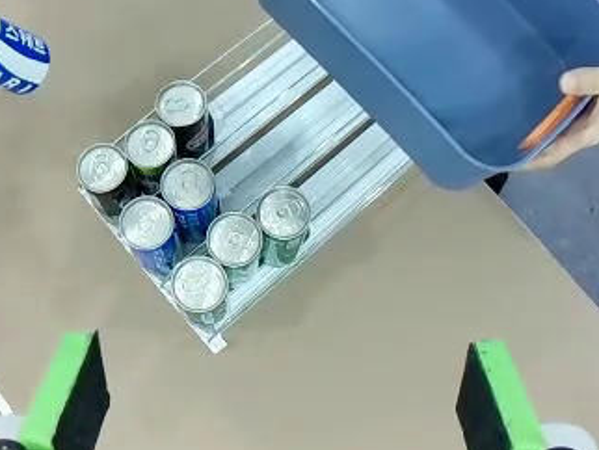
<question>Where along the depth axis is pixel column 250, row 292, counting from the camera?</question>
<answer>738 mm</answer>
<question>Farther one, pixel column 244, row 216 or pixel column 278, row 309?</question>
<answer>pixel column 278, row 309</answer>
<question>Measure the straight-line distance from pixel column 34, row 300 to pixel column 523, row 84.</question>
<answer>568 mm</answer>
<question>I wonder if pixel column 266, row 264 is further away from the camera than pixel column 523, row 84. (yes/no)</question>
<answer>yes</answer>
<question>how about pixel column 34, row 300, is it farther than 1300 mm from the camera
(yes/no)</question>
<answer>no</answer>
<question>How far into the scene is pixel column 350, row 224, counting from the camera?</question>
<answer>768 mm</answer>
